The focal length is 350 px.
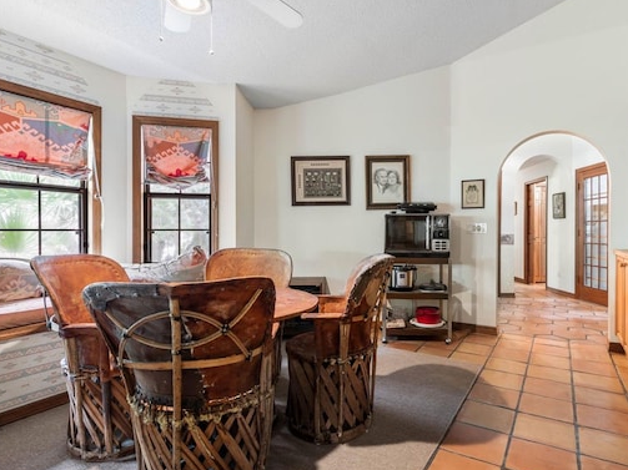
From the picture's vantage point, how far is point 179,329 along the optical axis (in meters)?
1.18

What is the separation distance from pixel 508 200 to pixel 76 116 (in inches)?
234

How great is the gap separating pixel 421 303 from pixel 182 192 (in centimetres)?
274

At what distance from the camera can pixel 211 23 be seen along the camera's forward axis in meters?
2.39

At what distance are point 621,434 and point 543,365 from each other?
38.0 inches

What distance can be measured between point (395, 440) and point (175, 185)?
287 centimetres

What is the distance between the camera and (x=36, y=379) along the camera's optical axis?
2278 mm

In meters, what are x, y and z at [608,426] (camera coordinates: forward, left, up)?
(1.84, -1.64, -1.07)

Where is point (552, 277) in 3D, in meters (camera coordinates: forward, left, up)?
(5.87, -4.21, -0.74)

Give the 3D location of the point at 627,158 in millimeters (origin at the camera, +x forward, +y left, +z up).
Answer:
(2848, -2749, 670)

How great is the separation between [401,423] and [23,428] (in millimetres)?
2096

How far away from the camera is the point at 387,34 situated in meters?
2.96

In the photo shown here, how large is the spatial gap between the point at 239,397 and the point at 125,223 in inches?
102

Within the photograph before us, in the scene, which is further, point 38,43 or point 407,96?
point 407,96

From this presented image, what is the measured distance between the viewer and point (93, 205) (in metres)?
3.24

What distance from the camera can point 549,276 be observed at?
5956 mm

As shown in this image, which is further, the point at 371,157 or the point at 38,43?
the point at 371,157

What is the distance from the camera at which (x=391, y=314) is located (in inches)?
148

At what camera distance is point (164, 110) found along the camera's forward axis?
344 cm

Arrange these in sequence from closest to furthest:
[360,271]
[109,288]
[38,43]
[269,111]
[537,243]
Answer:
1. [109,288]
2. [360,271]
3. [38,43]
4. [269,111]
5. [537,243]

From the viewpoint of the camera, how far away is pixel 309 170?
4.10 metres

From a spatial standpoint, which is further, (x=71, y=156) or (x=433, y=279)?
(x=433, y=279)

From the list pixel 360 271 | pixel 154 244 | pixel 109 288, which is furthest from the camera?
pixel 154 244
